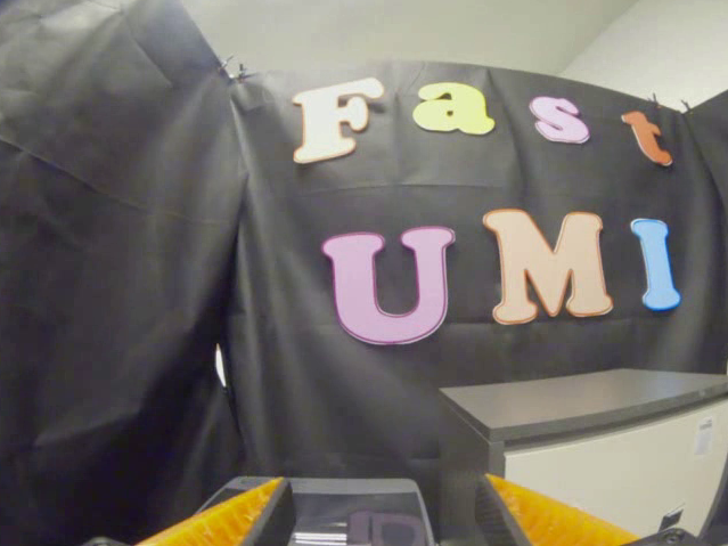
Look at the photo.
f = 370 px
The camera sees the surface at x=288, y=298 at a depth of 721 mm.
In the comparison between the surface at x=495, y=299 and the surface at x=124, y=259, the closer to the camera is the surface at x=124, y=259.
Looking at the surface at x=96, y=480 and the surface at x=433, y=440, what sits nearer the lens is the surface at x=96, y=480.
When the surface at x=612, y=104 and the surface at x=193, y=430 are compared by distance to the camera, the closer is the surface at x=193, y=430.
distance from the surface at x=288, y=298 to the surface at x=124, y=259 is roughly 329 mm
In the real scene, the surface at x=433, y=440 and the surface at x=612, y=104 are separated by 1186 mm, point to point.
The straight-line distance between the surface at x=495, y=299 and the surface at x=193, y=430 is 660 mm.
